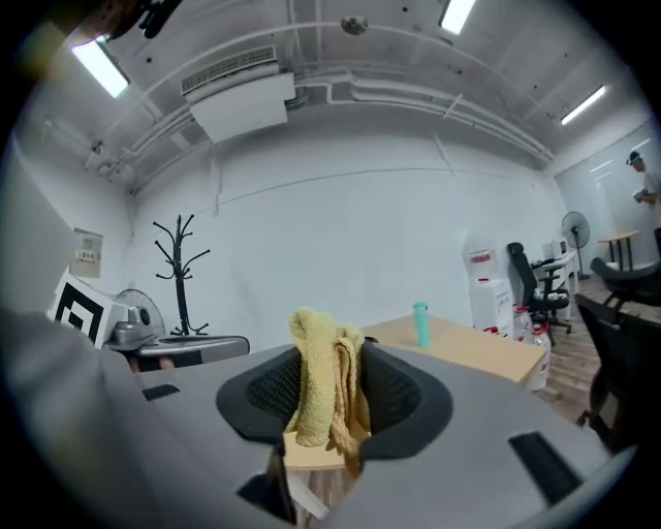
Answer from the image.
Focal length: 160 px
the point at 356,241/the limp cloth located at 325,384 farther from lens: point at 356,241
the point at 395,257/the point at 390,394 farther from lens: point at 395,257
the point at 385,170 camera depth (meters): 1.5
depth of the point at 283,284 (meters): 1.3
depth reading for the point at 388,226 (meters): 1.4
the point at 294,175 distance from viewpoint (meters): 1.4
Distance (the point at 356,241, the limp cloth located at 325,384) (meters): 1.3
